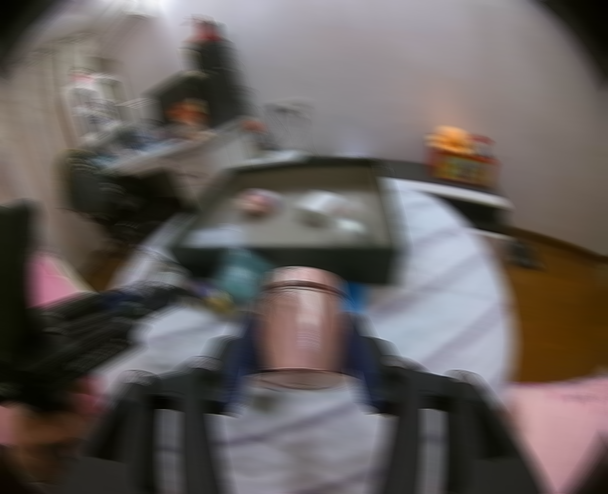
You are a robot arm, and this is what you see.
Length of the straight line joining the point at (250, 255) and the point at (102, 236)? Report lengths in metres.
Around 2.562 meters.
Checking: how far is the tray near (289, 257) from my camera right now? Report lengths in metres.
Around 0.230 meters.
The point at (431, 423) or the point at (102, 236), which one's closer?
The point at (431, 423).
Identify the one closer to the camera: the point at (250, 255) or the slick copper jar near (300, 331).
The slick copper jar near (300, 331).
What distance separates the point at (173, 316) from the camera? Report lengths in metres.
Around 0.246 meters.
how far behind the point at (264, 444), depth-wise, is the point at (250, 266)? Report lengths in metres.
Around 0.079 meters.
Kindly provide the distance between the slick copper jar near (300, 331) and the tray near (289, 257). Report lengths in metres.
Around 0.142 meters.
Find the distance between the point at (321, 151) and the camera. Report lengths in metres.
Around 1.368 meters.
